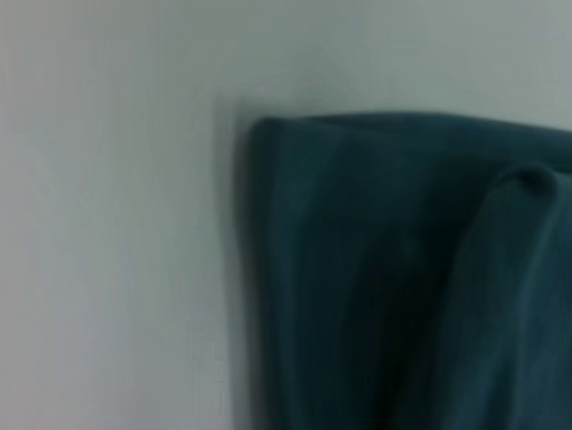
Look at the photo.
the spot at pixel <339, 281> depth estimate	7.3 inches.
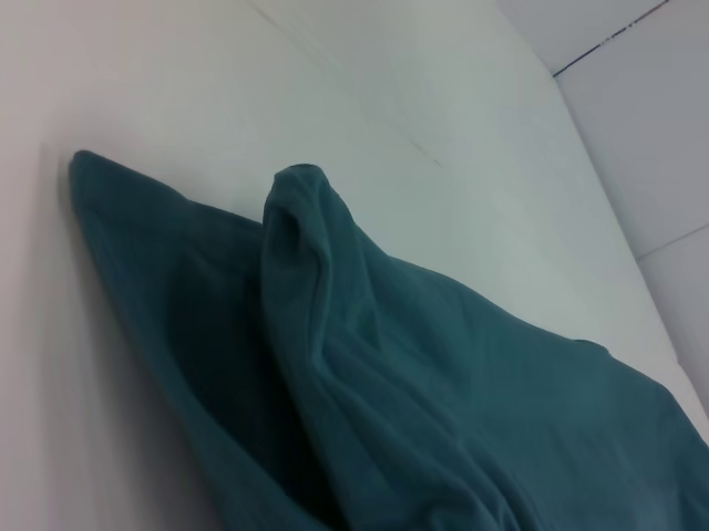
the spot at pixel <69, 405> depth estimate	6.9 inches.
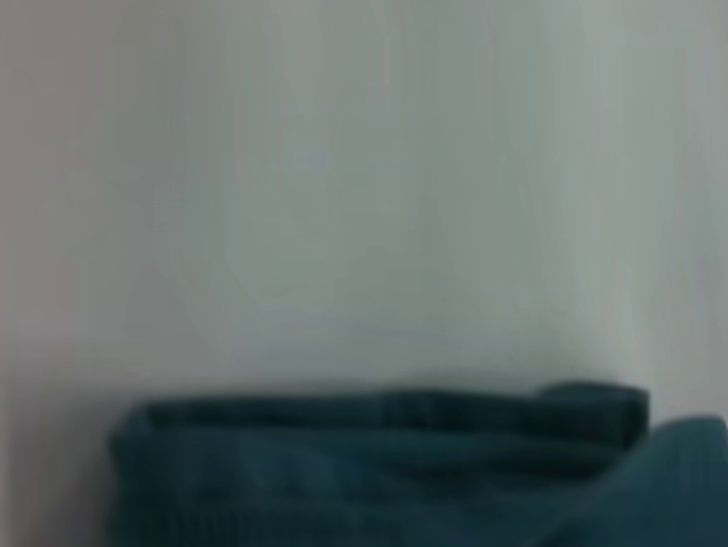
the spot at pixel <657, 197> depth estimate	17.2 inches.
